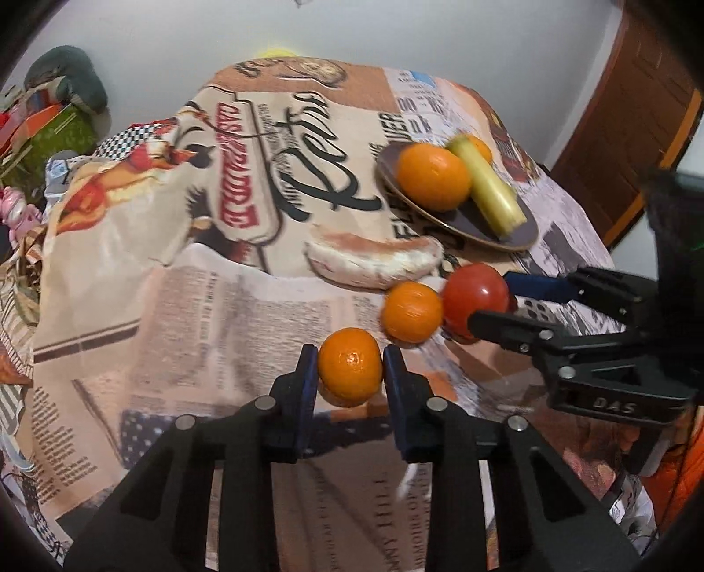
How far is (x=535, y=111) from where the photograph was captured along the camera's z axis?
1.278m

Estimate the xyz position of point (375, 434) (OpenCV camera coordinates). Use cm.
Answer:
(1.1, 7.7, 12.2)

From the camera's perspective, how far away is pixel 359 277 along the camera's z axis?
6.93 inches

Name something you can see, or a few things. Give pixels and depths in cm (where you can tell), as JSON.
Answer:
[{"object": "tomato", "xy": [475, 297], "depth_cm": 15.5}, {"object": "wooden door", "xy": [637, 110]}, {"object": "small mandarin", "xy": [349, 366], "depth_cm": 10.5}]

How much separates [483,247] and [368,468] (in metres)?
0.207

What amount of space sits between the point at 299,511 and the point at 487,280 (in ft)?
0.564

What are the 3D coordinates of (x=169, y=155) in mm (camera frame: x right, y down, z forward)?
(-176, -123, 195)

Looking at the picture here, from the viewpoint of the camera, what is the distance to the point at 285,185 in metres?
0.225

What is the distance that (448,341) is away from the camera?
0.170 m

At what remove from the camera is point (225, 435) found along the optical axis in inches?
2.47

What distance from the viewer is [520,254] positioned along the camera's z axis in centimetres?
23.6

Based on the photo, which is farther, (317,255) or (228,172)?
(228,172)

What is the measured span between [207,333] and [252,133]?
0.273 meters

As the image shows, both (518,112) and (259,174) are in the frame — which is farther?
(518,112)

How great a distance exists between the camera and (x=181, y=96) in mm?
840

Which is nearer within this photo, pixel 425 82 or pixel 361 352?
pixel 361 352

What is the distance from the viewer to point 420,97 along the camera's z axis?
41.7 centimetres

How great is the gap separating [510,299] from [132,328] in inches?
11.38
